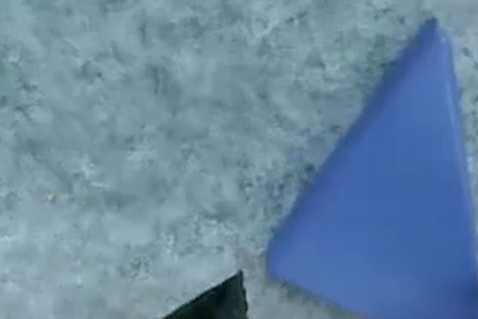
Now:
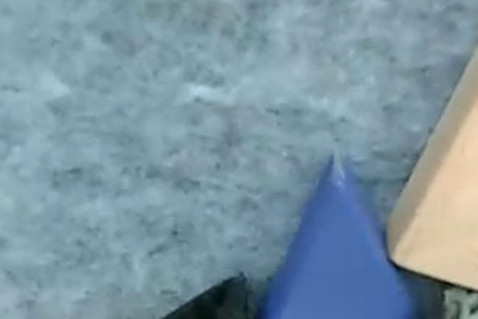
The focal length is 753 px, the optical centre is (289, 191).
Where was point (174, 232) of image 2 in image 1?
out of view
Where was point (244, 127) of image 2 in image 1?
out of view
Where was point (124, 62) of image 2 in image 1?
out of view
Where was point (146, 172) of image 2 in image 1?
out of view
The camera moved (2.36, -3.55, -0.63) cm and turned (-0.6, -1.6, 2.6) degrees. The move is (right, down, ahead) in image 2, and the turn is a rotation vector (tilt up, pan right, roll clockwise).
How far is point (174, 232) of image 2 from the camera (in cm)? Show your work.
Match in image 1: out of view, so can't triangulate
Estimated depth ≈ 11.2 cm
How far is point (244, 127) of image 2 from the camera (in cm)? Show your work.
Match in image 1: out of view, so can't triangulate
Estimated depth ≈ 10.3 cm
